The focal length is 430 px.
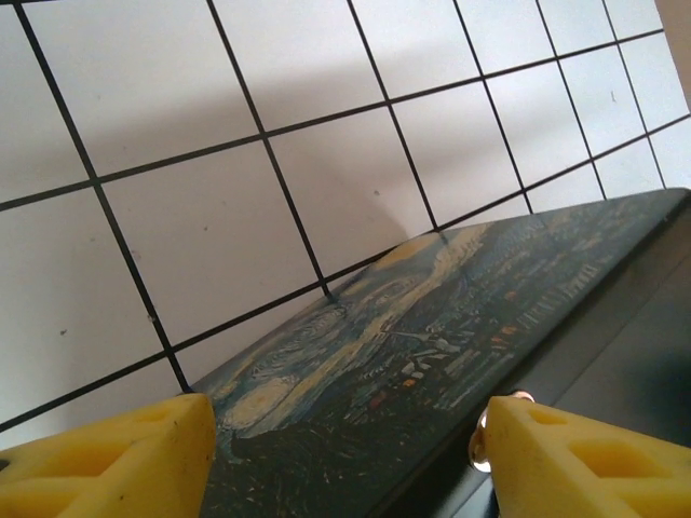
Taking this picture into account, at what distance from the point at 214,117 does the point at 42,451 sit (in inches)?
8.92

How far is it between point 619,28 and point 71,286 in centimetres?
54.3

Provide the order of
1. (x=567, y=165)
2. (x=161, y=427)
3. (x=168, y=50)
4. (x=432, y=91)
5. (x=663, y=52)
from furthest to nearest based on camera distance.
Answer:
(x=663, y=52) → (x=567, y=165) → (x=432, y=91) → (x=168, y=50) → (x=161, y=427)

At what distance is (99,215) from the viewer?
0.23 m

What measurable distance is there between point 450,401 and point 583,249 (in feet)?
0.30

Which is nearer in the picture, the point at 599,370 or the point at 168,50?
the point at 599,370

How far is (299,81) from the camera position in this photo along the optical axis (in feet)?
0.93

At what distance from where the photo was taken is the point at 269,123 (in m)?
0.27

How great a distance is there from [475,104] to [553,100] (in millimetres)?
94

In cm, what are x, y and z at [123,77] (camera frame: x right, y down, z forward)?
(-12.4, -10.4, 23.8)

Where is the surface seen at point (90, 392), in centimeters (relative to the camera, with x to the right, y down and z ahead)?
(-13.1, 6.8, 21.9)

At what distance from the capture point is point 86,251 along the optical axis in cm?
22.4

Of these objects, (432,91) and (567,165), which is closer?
(432,91)

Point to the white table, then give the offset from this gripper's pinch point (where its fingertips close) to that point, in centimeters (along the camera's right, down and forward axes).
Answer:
[324, 128], offset (-1.4, -12.4, 19.4)

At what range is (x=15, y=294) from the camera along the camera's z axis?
0.21 meters

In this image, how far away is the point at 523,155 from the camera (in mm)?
364

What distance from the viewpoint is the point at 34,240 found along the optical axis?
0.21 meters

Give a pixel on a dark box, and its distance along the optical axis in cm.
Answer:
[637,356], 15.0 cm

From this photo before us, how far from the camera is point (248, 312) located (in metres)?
0.26
